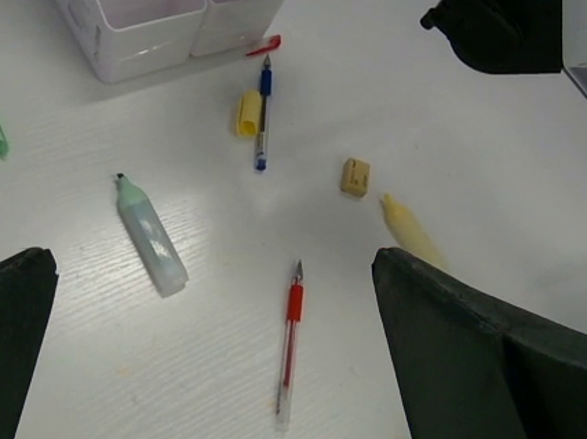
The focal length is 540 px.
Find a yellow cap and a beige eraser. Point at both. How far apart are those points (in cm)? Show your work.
Yellow cap: pixel (250, 105), depth ~ 49.4 cm
Beige eraser: pixel (357, 171), depth ~ 50.6 cm
Offset in the image plane ~ 11.7 cm
Depth offset = 50.6 - 49.4 = 1.2 cm
Total distance = sqrt(offset in the image plane**2 + depth offset**2) = sqrt(11.7**2 + 1.2**2) = 11.8 cm
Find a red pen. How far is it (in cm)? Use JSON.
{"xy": [295, 295], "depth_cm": 43.3}
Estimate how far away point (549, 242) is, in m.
0.56
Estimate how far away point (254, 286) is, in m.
0.43
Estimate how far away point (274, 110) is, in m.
0.52
